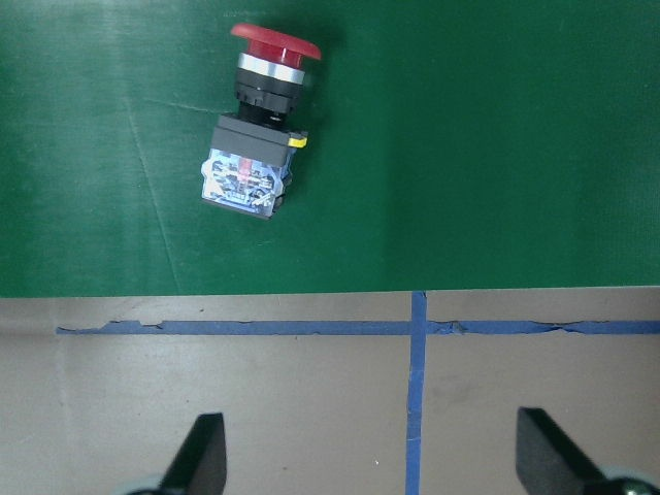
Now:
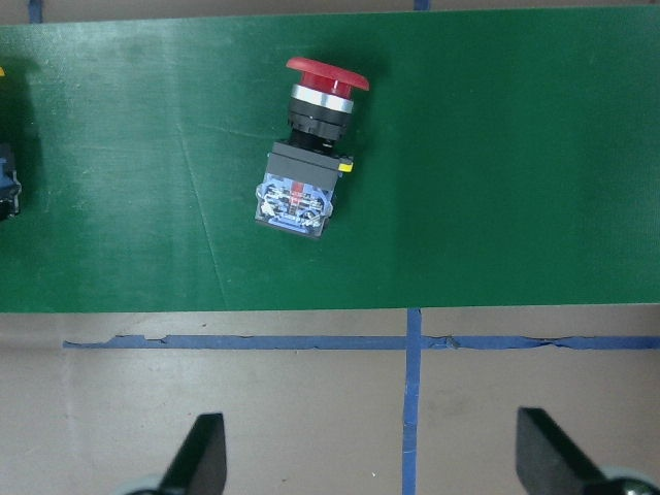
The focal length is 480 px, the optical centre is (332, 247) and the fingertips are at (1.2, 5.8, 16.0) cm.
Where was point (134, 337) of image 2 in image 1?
[129, 323]
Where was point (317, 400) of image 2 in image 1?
[318, 387]
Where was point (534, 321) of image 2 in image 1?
[543, 305]
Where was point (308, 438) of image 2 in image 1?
[310, 426]
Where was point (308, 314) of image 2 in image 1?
[309, 298]
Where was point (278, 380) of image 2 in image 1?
[279, 366]
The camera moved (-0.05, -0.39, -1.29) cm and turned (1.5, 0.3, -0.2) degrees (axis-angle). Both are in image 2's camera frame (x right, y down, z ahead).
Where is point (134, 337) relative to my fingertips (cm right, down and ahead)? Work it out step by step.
Same point in image 1: (129, 323)
Lens distortion: small
Corrected for the turn = (129, 323) rotated by (-1.5, -0.3, 0.2) degrees = (125, 335)
Parallax in x = 125 - 134 = -9 px, too small to triangulate
Depth ≈ 34.3 cm
Right of the camera = (x - centre x) * depth / focal length = (134 - 332) * 34.3 / 480 = -14.1 cm
Down from the camera = (y - centre y) * depth / focal length = (337 - 247) * 34.3 / 480 = 6.4 cm
From the fingertips = (right, down, depth) - fingertips = (-14.1, 6.4, 34.3) - (1.2, 5.8, 16.0) = (-15.3, 0.6, 18.3) cm
Between the fingers? no
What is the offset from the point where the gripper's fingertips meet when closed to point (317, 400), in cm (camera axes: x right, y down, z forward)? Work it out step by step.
Same point in image 1: (318, 387)
Lens distortion: small
Corrected for the turn = (318, 387) rotated by (-1.5, -0.3, 0.2) degrees = (315, 401)
Parallax in x = 315 - 317 = -2 px, too small to triangulate
Depth ≈ 34.8 cm
Right of the camera = (x - centre x) * depth / focal length = (317 - 332) * 34.8 / 480 = -1.1 cm
Down from the camera = (y - centre y) * depth / focal length = (400 - 247) * 34.8 / 480 = 11.1 cm
From the fingertips = (right, down, depth) - fingertips = (-1.1, 11.1, 34.8) - (1.2, 5.8, 16.0) = (-2.3, 5.3, 18.8) cm
Between the fingers? no
